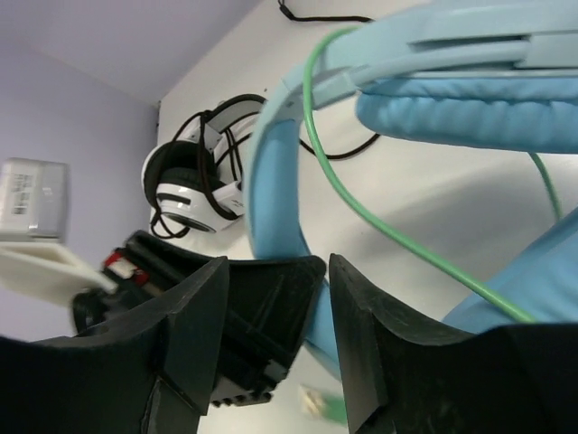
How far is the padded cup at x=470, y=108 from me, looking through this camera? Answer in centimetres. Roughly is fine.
11
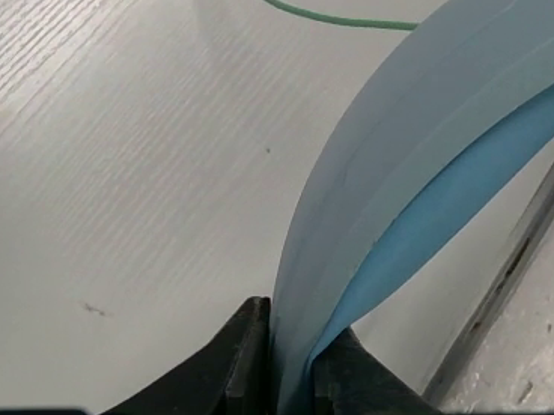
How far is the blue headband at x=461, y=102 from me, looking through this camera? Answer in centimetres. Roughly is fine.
9
